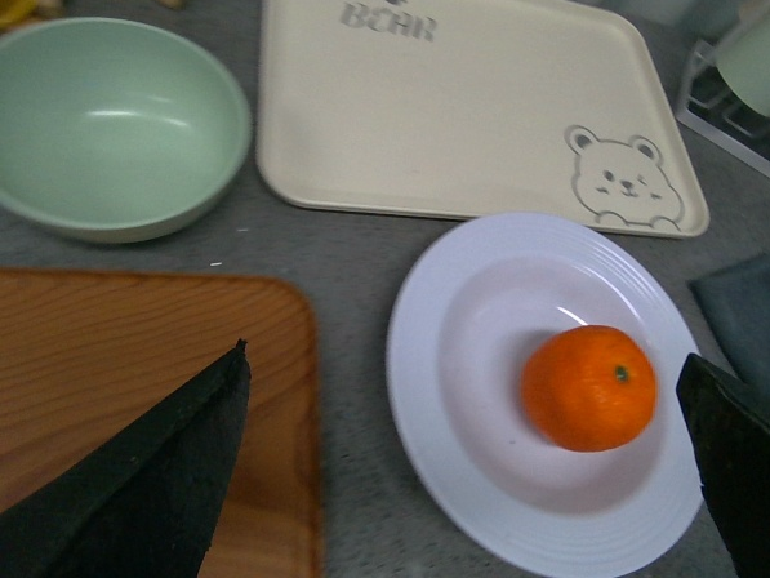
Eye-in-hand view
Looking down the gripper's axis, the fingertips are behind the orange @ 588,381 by 4.8 inches.
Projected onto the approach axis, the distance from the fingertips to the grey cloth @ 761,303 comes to 10.7 inches.
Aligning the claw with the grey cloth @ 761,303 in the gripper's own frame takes 10.9 inches right and 6.4 inches down.
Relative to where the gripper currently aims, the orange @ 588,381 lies 3.2 inches right and 4.4 inches down.
